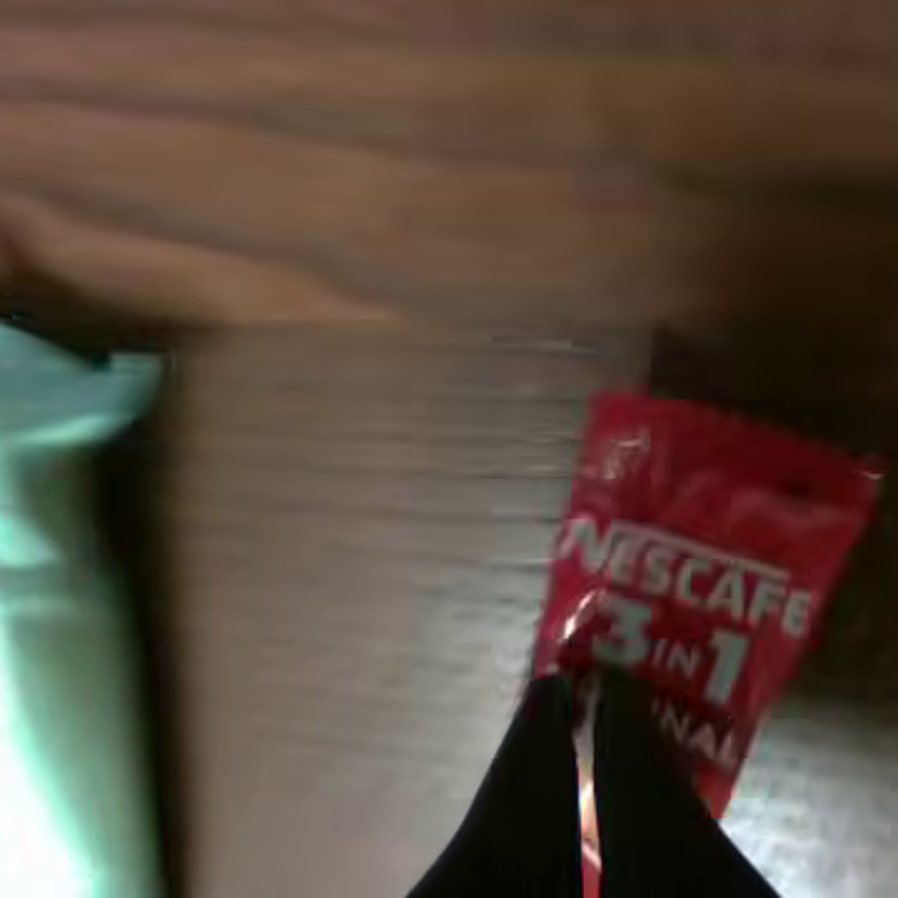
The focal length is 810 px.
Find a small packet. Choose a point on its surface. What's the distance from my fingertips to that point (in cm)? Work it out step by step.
Where the fingertips would meet: at (562, 743), depth ≈ 9.5 cm
Small packet: at (717, 510), depth ≈ 8.7 cm
Ahead = object depth − fingertip depth = 8.7 − 9.5 = -0.8 cm
Right of the fingertips ≈ 1.7 cm
Down from the fingertips ≈ -2.8 cm
Distance = √(ahead² + right² + down²) = √((-0.8)² + 1.7² + (-2.8)²) = 3.4 cm
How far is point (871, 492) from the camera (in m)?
0.09
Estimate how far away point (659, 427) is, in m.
0.09
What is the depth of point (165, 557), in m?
0.13
